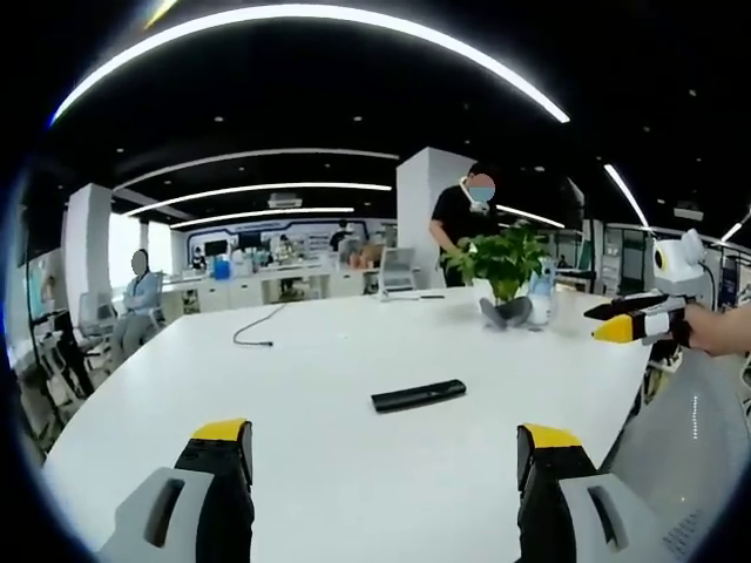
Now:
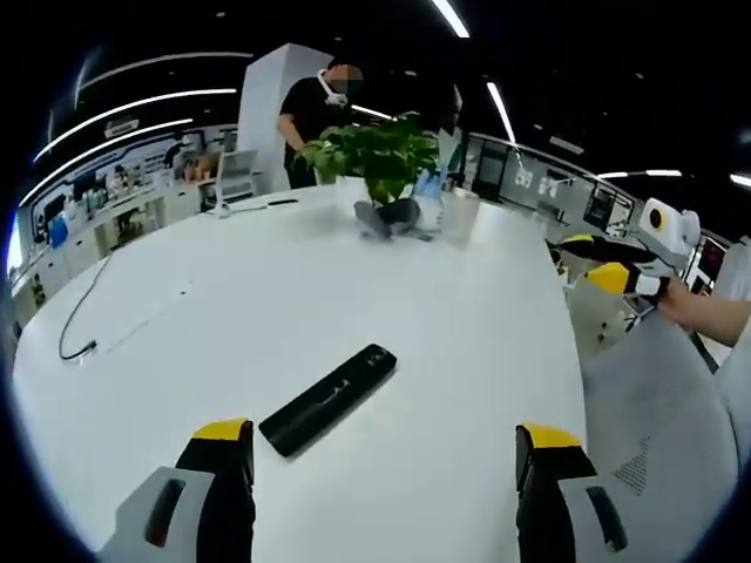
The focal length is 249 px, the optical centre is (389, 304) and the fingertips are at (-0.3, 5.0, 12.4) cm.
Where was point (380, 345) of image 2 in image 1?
[461, 381]
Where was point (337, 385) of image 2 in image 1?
[426, 392]
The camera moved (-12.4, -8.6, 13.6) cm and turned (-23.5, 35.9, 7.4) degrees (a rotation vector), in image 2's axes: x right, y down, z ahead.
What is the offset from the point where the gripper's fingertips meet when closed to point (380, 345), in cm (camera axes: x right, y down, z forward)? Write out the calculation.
Match in image 1: (461, 381)
Lens distortion: too large to triangulate
Depth ≈ 28.3 cm
Right of the camera = (x − centre x) × depth / focal length = (380 − 389) × 28.3 / 249 = -1.0 cm
Down from the camera = (y − centre y) × depth / focal length = (345 − 304) × 28.3 / 249 = 4.7 cm
From the fingertips = (right, down, depth) − fingertips = (-1.0, 4.7, 28.3) − (-0.3, 5.0, 12.4) = (-0.7, -0.3, 15.9) cm
Between the fingers? no
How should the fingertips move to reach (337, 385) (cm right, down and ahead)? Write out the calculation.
Match in image 1: (426, 392)
Lens distortion: small
Without the rotation = (426, 392) rotated by (23.5, -35.9, -7.4) degrees = (265, 292)
Disparity in y = 292 − 385 = -93 px
Pixels from centre = 292 − 304 = -12 px
Depth = (focal length × move down − pixels from centre × move ahead) / disparity = (249 × (-8.6) − (-12) × 13.6) / (-93) = (-2141.4 − (-163.2)) / (-93) = -1978.2 / (-93) = 21.3 cm
Right of the camera ≈ -4.7 cm
Down from the camera ≈ 7.3 cm
From the fingertips = (right, down, depth) − fingertips = (-4.7, 7.3, 21.3) − (-0.3, 5.0, 12.4) = (-4.4, 2.3, 8.9) cm
Between the fingers? no
